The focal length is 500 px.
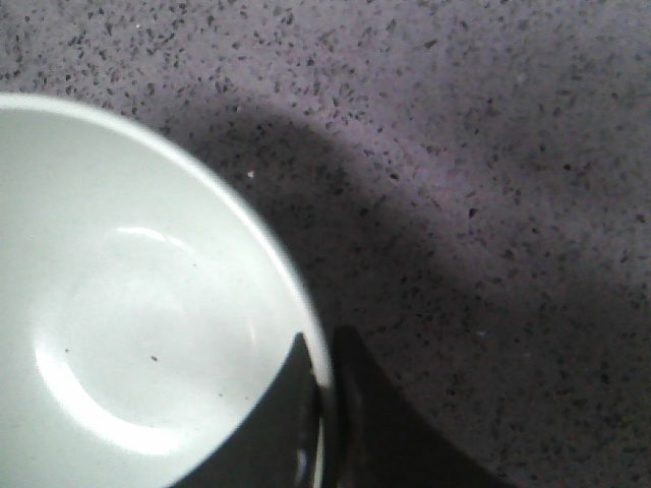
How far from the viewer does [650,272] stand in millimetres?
144

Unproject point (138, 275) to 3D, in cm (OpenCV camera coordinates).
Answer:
(-5.6, 1.3, 15.3)

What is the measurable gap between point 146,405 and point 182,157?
88mm

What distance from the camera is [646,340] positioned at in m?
0.144

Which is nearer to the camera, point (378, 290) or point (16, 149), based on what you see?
point (16, 149)

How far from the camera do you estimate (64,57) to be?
6.87 inches

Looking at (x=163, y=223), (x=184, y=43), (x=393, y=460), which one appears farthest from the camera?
(x=184, y=43)

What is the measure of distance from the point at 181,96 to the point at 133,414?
104 mm

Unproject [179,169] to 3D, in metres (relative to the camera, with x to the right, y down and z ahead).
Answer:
(-0.036, -0.016, 0.125)

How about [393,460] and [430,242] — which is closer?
[393,460]

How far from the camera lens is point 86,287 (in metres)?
0.155

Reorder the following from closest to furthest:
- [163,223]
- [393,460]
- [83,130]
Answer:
[393,460] → [83,130] → [163,223]

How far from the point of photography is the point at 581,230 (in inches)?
5.79

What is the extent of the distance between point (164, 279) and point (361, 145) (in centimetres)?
7.4

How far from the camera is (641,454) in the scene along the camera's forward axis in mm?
145

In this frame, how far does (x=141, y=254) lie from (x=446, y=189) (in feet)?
0.309

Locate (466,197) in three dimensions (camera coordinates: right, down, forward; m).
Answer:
(0.044, -0.010, 0.153)

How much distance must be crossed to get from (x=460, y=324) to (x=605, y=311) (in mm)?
41

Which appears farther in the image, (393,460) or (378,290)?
(378,290)

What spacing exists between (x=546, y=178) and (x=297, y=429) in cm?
11.2

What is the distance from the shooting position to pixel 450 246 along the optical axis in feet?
0.504

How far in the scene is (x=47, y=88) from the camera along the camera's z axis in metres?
0.176

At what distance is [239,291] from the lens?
146 millimetres
